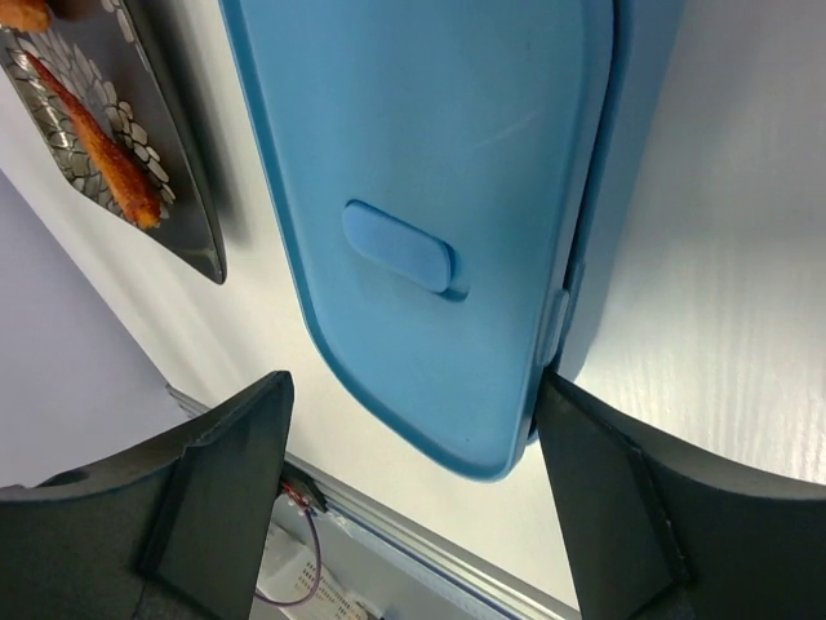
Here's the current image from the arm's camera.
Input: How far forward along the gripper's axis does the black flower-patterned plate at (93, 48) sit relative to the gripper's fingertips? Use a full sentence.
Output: The axial distance from the jaws to the black flower-patterned plate at (93, 48) is 20.6cm.
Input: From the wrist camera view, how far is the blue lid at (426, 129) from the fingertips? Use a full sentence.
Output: The straight-line distance between the gripper tips and the blue lid at (426, 129) is 7.1cm.
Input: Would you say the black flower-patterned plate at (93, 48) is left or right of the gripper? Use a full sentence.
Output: Relative to my fingers, the black flower-patterned plate at (93, 48) is on my left.
